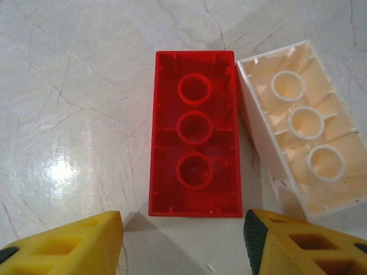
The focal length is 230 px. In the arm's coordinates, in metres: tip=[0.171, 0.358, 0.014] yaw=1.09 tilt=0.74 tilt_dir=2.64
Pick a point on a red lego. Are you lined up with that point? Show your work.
Red lego: pixel (195, 134)
Where the gripper would land, going straight down: (184, 222)
Gap right in the picture ≈ 0.004 m
Gap up in the picture ≈ 0.035 m
Picture right, in the arm's axes = (cos(yaw), sin(yaw)) = (cos(1.09), sin(1.09)) = (0.462, 0.887)
Picture up, in the arm's axes = (-sin(yaw), cos(yaw)) = (-0.887, 0.462)
Move = gap right × picture right + gap up × picture up = 0.004 × (0.462, 0.887) + 0.035 × (-0.887, 0.462) = (-0.029, 0.020) m
Target = tip + move = (0.171, 0.358) + (-0.029, 0.020) = (0.142, 0.378) m
Distance to move = √((-0.029)² + 0.020²) = 0.035 m
Lined up (within 0.02 m)? 0.035 ≥ 0.02, so no
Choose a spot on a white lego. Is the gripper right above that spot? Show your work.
White lego: pixel (304, 132)
Where the gripper would land, going straight down: (184, 222)
Gap right in the picture ≈ 0.046 m
Gap up in the picture ≈ 0.033 m
Picture right, in the arm's axes = (cos(yaw), sin(yaw)) = (cos(1.09), sin(1.09)) = (0.462, 0.887)
Picture up, in the arm's axes = (-sin(yaw), cos(yaw)) = (-0.887, 0.462)
Move = gap right × picture right + gap up × picture up = 0.046 × (0.462, 0.887) + 0.033 × (-0.887, 0.462) = (-0.008, 0.056) m
Target = tip + move = (0.171, 0.358) + (-0.008, 0.056) = (0.163, 0.414) m
Distance to move = √((-0.008)² + 0.056²) = 0.057 m
Lined up (within 0.02 m)? 0.057 ≥ 0.02, so no
